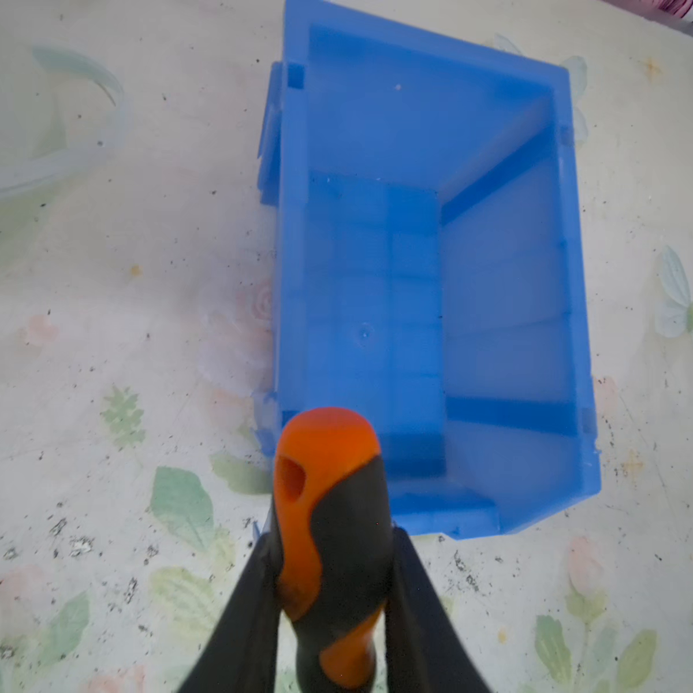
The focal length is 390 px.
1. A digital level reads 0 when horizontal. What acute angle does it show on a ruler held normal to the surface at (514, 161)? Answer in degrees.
3
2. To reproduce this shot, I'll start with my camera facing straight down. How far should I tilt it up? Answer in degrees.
19
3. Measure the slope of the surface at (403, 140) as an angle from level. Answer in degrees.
89
